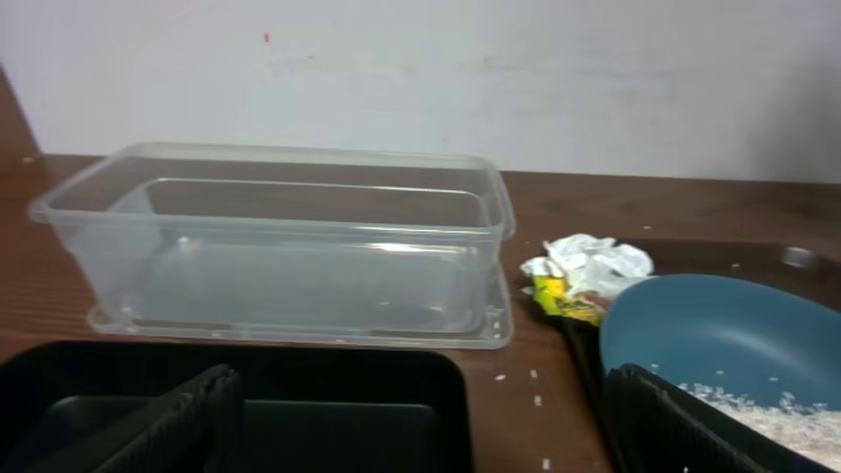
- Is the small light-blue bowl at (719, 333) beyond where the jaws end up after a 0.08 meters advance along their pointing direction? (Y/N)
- Y
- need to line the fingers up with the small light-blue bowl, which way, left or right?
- It's right for the small light-blue bowl.
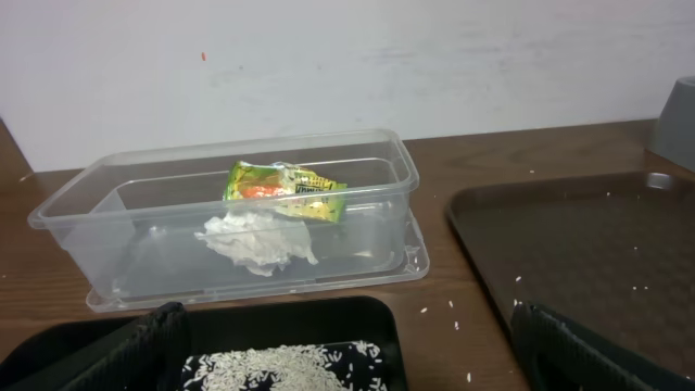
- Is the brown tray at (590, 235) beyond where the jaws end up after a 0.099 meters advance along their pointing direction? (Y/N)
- Y
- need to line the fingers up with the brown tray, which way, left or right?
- It's right for the brown tray.
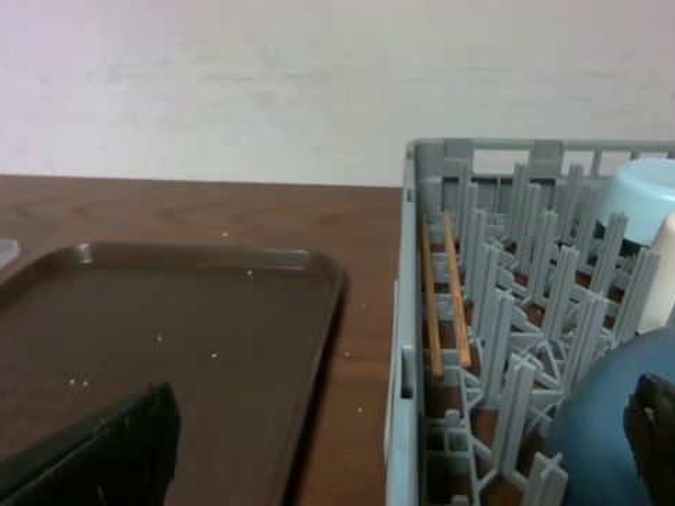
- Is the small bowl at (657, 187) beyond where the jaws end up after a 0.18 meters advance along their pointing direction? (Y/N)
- Y
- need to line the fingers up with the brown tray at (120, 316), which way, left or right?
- It's left for the brown tray.
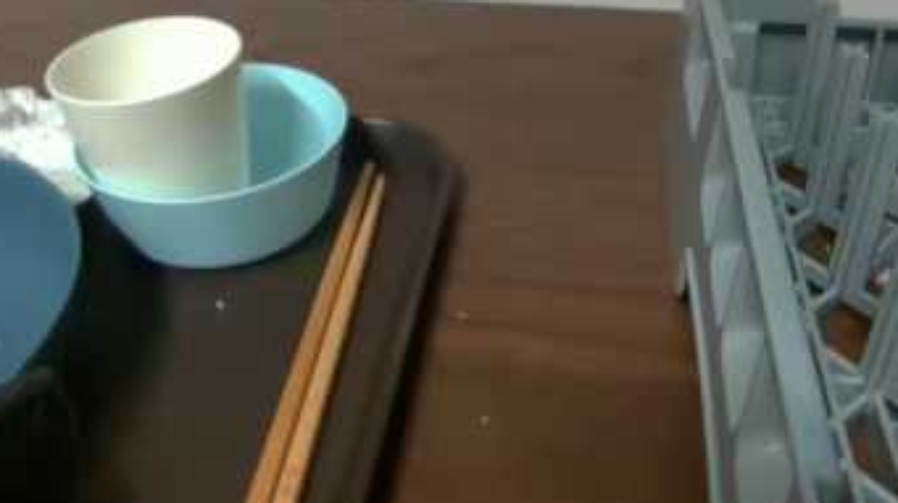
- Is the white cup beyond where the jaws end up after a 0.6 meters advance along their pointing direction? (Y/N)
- N
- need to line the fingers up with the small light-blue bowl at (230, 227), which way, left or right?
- It's left for the small light-blue bowl at (230, 227).
